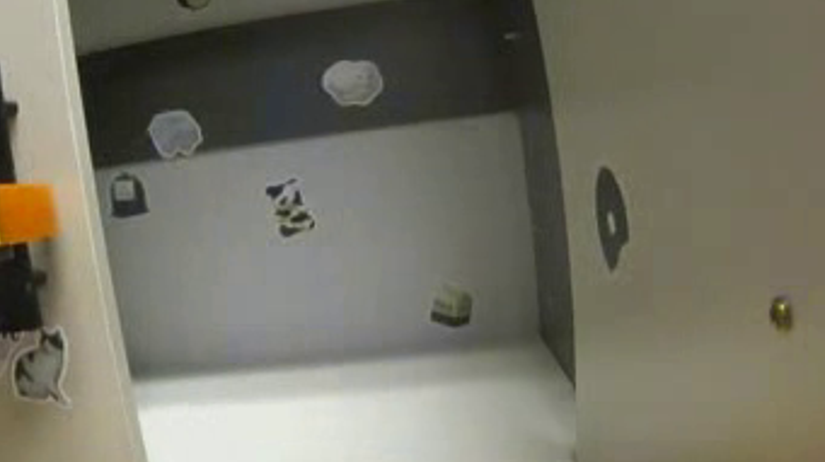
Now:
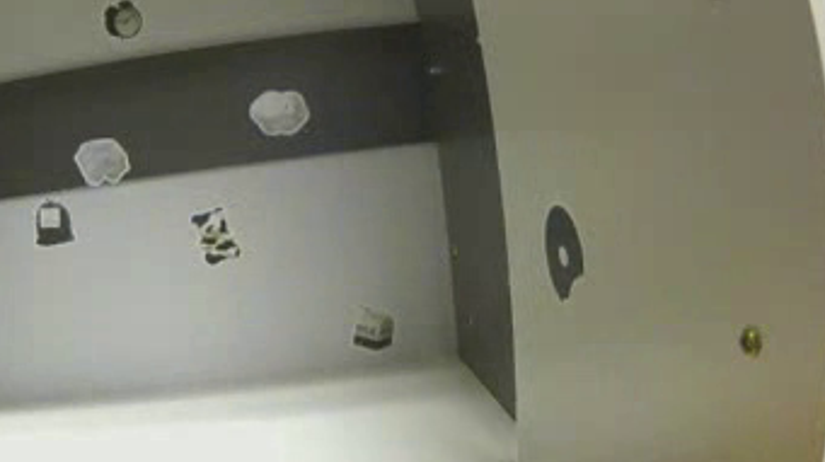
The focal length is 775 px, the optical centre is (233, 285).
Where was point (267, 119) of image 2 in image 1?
[340, 89]
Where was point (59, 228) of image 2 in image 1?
[133, 200]
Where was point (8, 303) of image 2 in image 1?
[83, 276]
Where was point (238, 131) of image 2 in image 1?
[311, 102]
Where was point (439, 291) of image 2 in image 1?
[520, 268]
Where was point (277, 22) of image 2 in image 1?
out of view
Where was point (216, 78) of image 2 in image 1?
[288, 49]
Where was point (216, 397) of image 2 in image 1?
[288, 373]
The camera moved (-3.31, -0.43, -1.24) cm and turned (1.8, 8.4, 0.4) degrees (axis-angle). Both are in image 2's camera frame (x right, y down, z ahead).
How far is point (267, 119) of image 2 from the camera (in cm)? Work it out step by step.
In image 1: (340, 89)
Lens distortion: too large to triangulate
Estimated depth ≈ 65.0 cm
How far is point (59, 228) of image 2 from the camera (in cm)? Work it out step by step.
In image 1: (133, 200)
Lens distortion: too large to triangulate
Estimated depth ≈ 68.1 cm
